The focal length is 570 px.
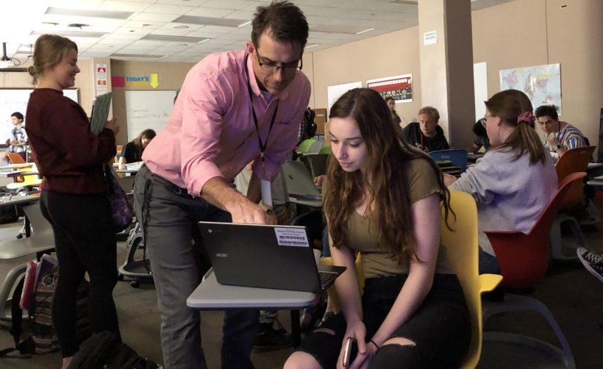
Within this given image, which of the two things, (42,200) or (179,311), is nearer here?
(179,311)

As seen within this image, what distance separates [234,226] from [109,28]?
8597 mm

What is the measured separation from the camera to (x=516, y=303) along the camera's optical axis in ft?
7.40

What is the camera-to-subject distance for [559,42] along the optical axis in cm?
755

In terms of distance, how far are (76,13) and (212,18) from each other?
1.89 m

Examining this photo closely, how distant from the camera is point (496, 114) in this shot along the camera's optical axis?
2638mm

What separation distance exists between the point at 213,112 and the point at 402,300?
2.45ft

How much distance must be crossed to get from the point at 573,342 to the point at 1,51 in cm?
1162

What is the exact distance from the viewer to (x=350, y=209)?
5.56 ft

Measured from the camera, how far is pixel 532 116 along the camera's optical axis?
2523 mm

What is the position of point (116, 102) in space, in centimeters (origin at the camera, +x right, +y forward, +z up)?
(-417, 1296, 185)

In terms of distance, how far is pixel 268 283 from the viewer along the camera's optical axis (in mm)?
1314

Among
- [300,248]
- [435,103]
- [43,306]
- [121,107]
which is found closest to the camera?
[300,248]

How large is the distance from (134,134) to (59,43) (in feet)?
37.5

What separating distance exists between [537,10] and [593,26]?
0.86 meters

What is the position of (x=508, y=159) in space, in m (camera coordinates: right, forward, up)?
(0.90, 2.47, 0.11)

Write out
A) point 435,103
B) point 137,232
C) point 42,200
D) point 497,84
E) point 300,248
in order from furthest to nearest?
1. point 497,84
2. point 435,103
3. point 137,232
4. point 42,200
5. point 300,248

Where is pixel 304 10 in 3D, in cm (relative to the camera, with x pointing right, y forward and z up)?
(4, 807, 246)

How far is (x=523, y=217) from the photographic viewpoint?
97.0 inches

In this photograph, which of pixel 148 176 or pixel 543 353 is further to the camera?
pixel 543 353

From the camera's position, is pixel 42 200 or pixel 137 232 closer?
pixel 42 200

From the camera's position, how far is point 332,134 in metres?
1.65

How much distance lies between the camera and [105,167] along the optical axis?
2411mm
